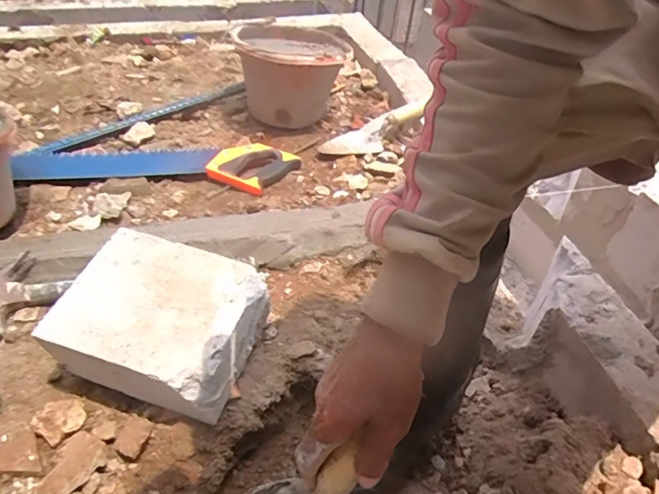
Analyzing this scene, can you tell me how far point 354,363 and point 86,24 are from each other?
1.663m

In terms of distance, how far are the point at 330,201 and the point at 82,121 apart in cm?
60.4

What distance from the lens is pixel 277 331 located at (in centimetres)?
64.9

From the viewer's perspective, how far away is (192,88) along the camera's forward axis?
115.2 cm

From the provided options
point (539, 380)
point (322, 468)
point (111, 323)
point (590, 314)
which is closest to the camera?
point (322, 468)

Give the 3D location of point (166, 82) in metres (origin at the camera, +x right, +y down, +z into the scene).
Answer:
(-0.403, -0.405, 1.158)

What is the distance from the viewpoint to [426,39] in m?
1.849

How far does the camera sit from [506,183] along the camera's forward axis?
333 mm

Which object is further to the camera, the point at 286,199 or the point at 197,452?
the point at 286,199

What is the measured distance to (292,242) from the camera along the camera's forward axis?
741 mm

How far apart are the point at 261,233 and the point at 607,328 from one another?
1.670 feet

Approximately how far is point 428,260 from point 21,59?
57.87 inches

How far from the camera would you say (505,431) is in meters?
0.689

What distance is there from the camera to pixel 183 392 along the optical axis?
48.1cm

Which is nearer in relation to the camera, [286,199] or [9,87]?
[286,199]

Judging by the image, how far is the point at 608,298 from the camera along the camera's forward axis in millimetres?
671

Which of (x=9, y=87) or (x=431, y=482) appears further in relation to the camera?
(x=9, y=87)

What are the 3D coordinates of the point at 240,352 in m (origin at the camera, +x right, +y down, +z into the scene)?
(-0.106, 0.125, 0.556)

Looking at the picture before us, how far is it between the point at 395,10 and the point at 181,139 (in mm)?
1175

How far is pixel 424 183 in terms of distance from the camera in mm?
334

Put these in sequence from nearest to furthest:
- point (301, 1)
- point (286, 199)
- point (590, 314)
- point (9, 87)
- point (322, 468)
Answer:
point (322, 468) < point (590, 314) < point (286, 199) < point (9, 87) < point (301, 1)

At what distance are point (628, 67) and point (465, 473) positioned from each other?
537mm

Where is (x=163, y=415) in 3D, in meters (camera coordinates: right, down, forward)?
(-0.195, 0.198, 0.548)
